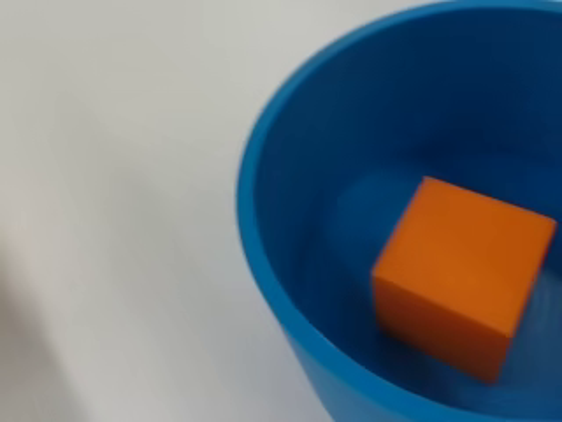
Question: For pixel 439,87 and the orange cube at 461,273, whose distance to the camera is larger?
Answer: pixel 439,87

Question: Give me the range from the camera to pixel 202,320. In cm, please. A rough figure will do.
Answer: 28 centimetres

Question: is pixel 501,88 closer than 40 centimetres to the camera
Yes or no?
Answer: yes

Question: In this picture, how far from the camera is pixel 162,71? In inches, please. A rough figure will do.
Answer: 16 inches

